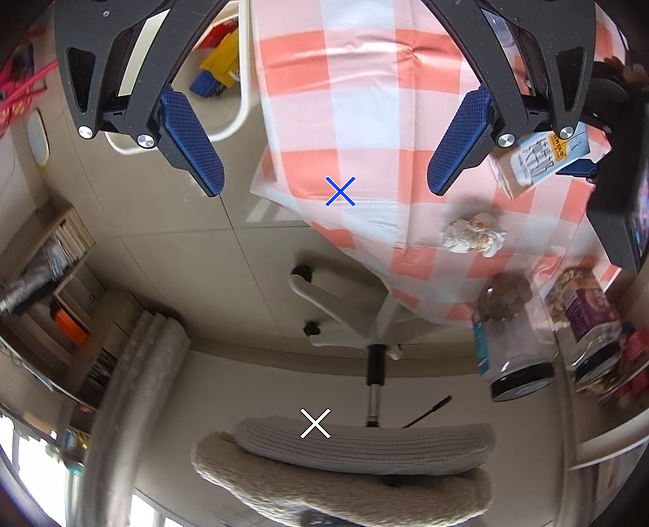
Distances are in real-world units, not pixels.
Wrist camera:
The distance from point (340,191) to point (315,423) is 35.5 cm.
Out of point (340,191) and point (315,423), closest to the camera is point (340,191).
